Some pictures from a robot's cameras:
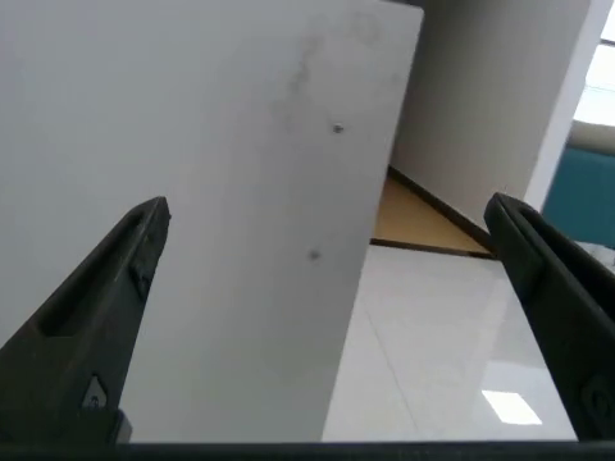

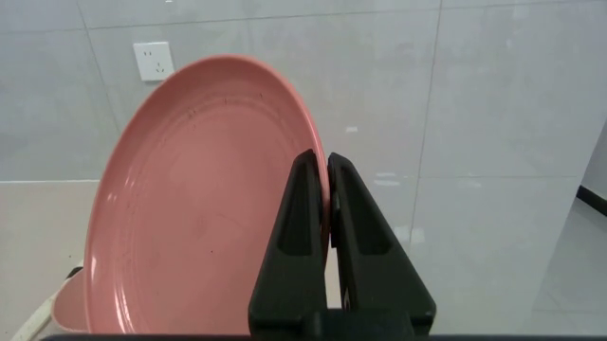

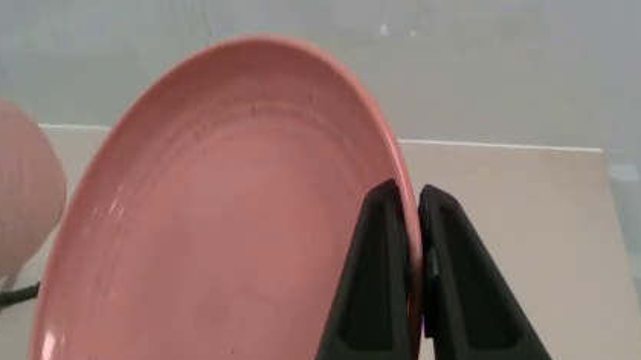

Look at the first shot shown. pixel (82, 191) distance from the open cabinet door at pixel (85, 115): 57 mm
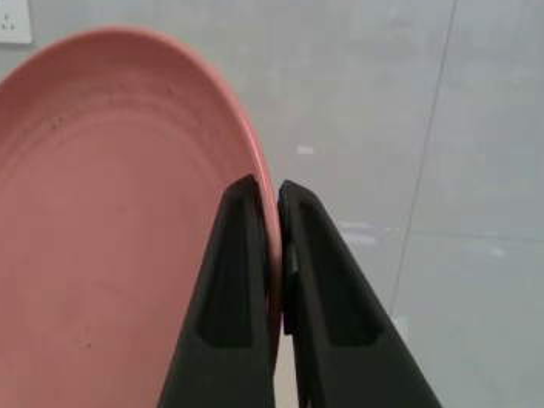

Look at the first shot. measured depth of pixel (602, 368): 79 mm
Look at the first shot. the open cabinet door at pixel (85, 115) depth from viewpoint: 307 mm
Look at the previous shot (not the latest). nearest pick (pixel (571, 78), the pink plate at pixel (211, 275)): the pink plate at pixel (211, 275)
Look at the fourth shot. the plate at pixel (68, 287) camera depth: 163 mm
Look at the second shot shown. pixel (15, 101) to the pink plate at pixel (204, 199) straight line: 868 mm
